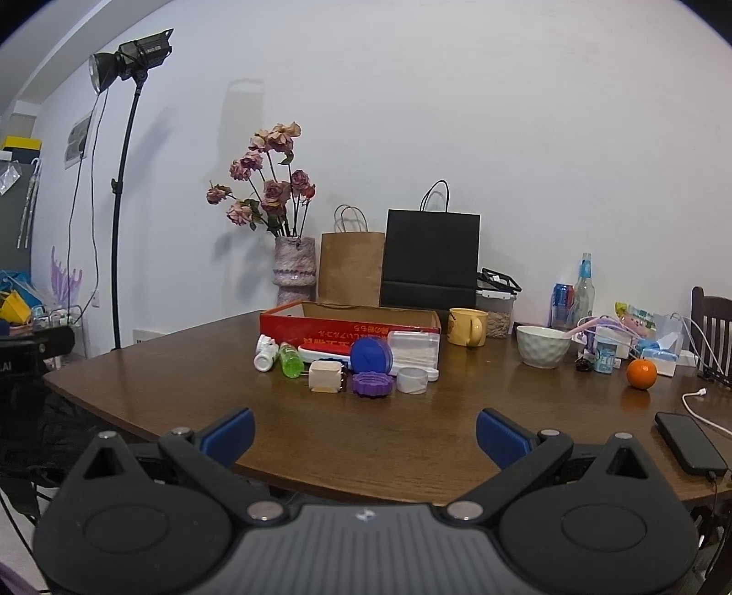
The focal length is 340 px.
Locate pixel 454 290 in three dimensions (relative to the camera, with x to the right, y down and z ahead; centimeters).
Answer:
(22.6, -10.6, 86.7)

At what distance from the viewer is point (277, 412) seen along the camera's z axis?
380 mm

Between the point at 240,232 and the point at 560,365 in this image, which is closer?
the point at 560,365

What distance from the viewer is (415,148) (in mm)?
928

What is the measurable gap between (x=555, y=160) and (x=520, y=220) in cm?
23.9

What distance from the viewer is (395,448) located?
32.0 centimetres

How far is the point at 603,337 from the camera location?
599mm

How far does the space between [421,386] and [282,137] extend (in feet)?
2.156

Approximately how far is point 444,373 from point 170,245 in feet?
4.018

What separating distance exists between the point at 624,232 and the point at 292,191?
1.011 meters

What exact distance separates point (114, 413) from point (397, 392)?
1.227 feet

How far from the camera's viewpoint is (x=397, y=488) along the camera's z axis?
25.6 cm

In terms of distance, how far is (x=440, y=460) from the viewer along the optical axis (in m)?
0.299

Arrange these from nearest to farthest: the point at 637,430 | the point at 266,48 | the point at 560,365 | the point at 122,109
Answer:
the point at 637,430 < the point at 560,365 < the point at 266,48 < the point at 122,109

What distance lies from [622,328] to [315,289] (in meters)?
0.885

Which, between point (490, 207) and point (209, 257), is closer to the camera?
point (490, 207)

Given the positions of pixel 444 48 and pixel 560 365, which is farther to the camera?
pixel 444 48

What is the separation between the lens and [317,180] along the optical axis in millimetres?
1019

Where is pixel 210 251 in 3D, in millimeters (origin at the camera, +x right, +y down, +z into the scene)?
(-593, -302, 1168)

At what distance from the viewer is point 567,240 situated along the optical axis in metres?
0.865

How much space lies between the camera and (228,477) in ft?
0.215

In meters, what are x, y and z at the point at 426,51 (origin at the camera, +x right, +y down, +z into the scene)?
(0.198, -0.936, 0.847)

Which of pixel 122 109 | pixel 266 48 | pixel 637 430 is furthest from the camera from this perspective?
pixel 122 109
